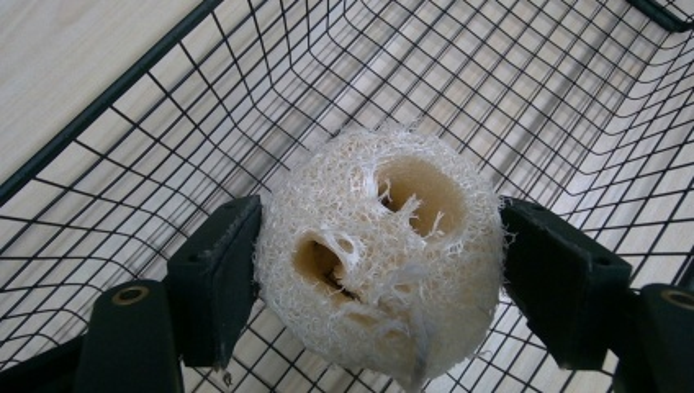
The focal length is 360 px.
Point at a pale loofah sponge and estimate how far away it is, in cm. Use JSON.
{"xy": [378, 257], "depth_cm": 7.1}
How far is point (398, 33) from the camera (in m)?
0.184
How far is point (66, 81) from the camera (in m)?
0.167
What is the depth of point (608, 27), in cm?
19.5
